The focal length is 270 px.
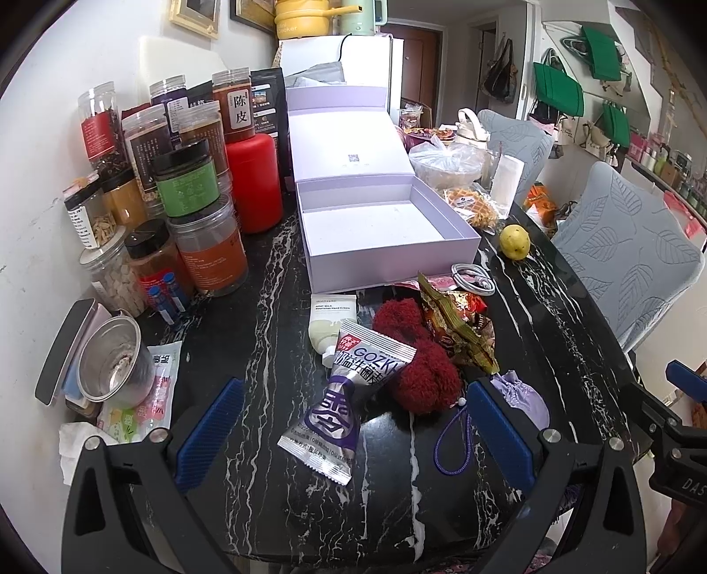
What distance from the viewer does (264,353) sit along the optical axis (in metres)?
0.27

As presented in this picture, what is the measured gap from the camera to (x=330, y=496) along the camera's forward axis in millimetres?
170

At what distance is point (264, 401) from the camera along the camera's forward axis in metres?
0.23

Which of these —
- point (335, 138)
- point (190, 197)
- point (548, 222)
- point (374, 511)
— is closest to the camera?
point (374, 511)

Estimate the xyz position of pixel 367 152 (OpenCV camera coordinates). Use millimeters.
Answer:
(30, -278, 462)

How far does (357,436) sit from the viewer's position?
0.19m

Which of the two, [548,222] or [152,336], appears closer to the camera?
[152,336]

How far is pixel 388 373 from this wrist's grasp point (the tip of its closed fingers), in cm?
7.6

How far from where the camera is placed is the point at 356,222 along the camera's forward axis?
0.43m

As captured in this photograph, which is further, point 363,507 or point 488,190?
point 488,190

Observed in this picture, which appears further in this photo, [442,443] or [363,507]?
[442,443]

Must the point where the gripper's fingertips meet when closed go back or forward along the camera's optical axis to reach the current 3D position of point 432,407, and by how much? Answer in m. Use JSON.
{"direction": "forward", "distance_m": 0.066}

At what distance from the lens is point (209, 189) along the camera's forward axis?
0.819ft

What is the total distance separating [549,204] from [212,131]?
2303 millimetres

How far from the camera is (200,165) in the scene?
8.85 inches

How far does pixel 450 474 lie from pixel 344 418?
0.348 feet

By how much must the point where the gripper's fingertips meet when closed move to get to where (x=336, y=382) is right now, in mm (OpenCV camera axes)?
(-11, 25, 57)

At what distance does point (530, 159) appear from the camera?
58.6 centimetres

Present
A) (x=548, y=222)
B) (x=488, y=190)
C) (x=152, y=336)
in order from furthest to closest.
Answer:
1. (x=548, y=222)
2. (x=488, y=190)
3. (x=152, y=336)

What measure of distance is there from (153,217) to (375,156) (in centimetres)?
39.2

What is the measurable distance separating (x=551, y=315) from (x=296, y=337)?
33.7cm

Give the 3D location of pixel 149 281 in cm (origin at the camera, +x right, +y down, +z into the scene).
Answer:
(-23.8, -2.1, 25.4)

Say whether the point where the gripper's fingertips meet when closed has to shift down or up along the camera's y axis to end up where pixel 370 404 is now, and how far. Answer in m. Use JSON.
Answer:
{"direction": "down", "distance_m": 0.060}

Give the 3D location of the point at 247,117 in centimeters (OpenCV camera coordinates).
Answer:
(-15.3, -26.5, 31.0)

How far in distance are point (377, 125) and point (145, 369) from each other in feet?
1.90

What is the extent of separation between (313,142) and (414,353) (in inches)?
17.33

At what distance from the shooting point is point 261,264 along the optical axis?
14.32 inches
